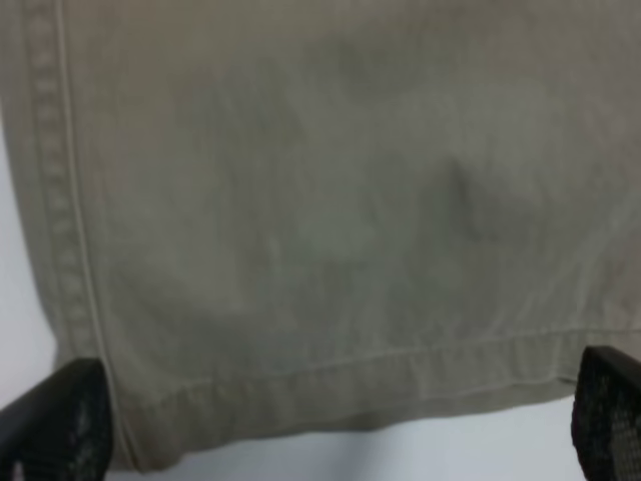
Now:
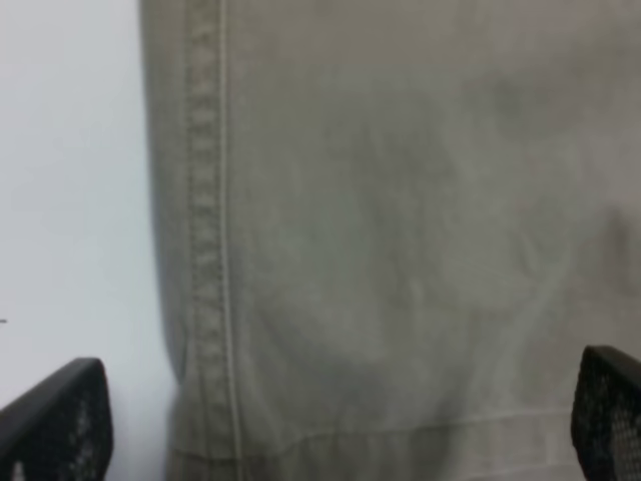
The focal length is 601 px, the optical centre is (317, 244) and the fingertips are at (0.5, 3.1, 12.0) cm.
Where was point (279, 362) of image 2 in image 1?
[146, 321]
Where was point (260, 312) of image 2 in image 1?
[121, 275]
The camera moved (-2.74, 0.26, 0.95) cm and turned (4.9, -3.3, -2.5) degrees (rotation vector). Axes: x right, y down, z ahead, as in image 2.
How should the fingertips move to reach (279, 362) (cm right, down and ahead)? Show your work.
In image 1: (146, 321)
Lens distortion: small
With the camera's turn undone = (146, 321) rotated by (-4.9, 3.3, 2.5) degrees = (176, 366)
Shift in x = 176 - 279 = -103 px
Pixels from centre = 176 - 317 = -141 px
Depth = (focal length * move right - pixels from centre * move ahead) / shift = (601 * (-2.74) - (-141) * 0.95) / (-103) = (-1646.74 - (-133.95)) / (-103) = -1512.79 / (-103) = 14.7 cm
Right of the camera = (x - centre x) * depth / focal length = (279 - 317) * 14.7 / 601 = -0.9 cm
Down from the camera = (y - centre y) * depth / focal length = (362 - 244) * 14.7 / 601 = 2.9 cm
From the fingertips = (right, down, depth) - fingertips = (-0.9, 2.9, 14.7) - (0.5, 3.1, 12.0) = (-1.4, -0.2, 2.7) cm
If I closed now, would that point be between the fingertips? no
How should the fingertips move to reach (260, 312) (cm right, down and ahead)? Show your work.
In image 1: (121, 275)
Lens distortion: small
With the camera's turn undone = (121, 275) rotated by (-4.9, 3.3, 2.5) degrees = (155, 318)
Shift in x = 155 - 260 = -105 px
Pixels from centre = 155 - 317 = -162 px
Depth = (focal length * move right - pixels from centre * move ahead) / shift = (601 * (-2.74) - (-162) * 0.95) / (-105) = (-1646.74 - (-153.9)) / (-105) = -1492.84 / (-105) = 14.2 cm
Right of the camera = (x - centre x) * depth / focal length = (260 - 317) * 14.2 / 601 = -1.3 cm
Down from the camera = (y - centre y) * depth / focal length = (312 - 244) * 14.2 / 601 = 1.6 cm
From the fingertips = (right, down, depth) - fingertips = (-1.3, 1.6, 14.2) - (0.5, 3.1, 12.0) = (-1.8, -1.5, 2.2) cm
If I closed now, would that point be between the fingertips? no
